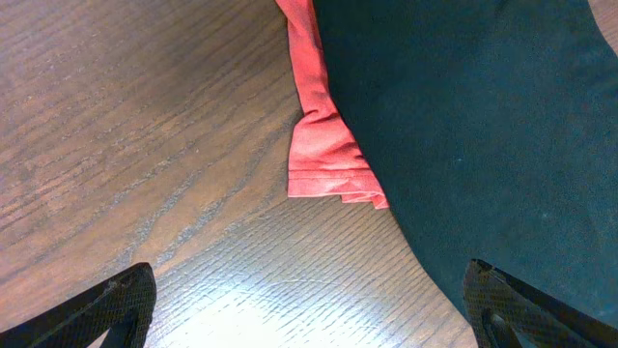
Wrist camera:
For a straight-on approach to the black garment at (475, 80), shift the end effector 0.129 m to the right and 0.036 m up.
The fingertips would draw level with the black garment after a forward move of 0.177 m.
